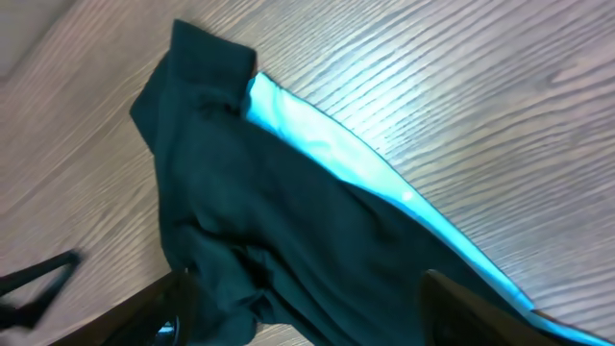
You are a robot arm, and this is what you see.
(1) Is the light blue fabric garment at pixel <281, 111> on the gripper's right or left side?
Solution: left
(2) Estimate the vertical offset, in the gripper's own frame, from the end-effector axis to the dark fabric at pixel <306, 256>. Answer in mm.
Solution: down by 145 millimetres
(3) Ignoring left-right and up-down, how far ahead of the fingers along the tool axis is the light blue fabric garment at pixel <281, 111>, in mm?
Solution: 257 millimetres
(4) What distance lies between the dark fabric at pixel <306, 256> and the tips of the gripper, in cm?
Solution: 23.9 centimetres
